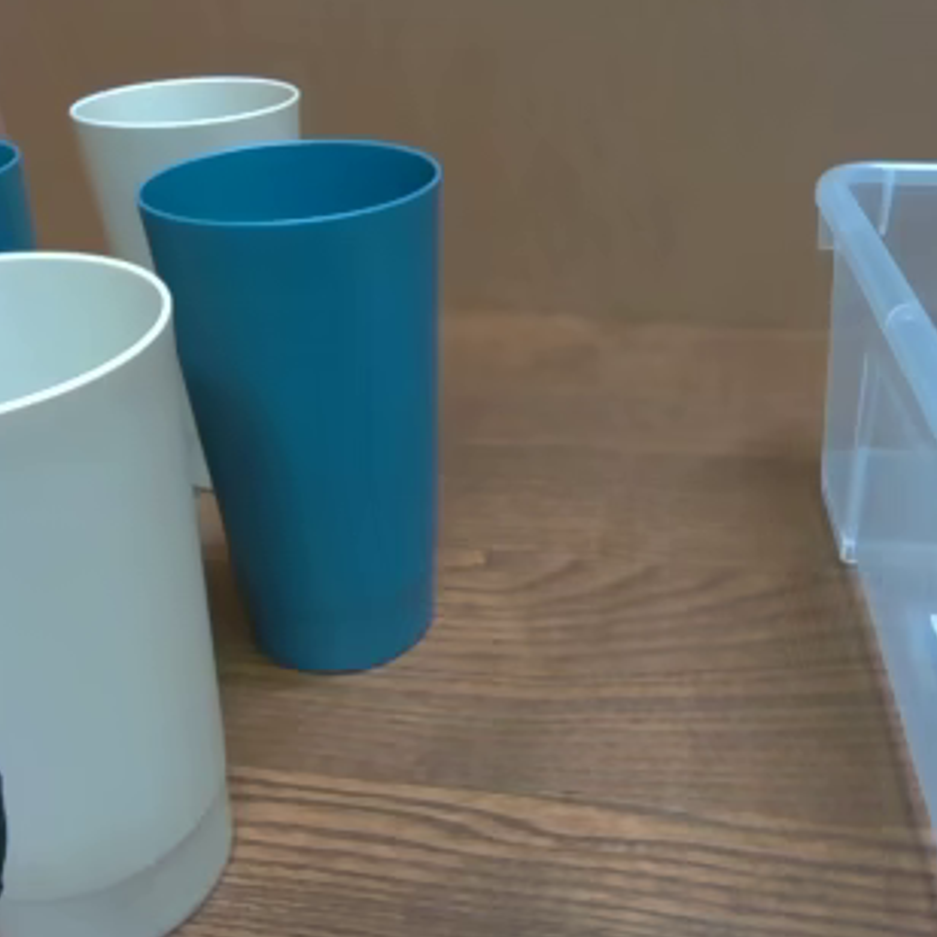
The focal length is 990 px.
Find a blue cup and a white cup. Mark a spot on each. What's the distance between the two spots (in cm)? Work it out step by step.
Blue cup: pixel (293, 223), depth ≈ 25.5 cm
White cup: pixel (22, 603), depth ≈ 19.2 cm
Gap in the image plane ≈ 9.7 cm
Depth gap = 25.5 − 19.2 = 6.3 cm
Straight-line distance = √(gap in the image plane² + depth gap²) = √(9.7² + 6.3²) = 11.6 cm
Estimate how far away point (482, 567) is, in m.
0.399
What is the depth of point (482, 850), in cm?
28.3
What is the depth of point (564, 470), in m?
0.464
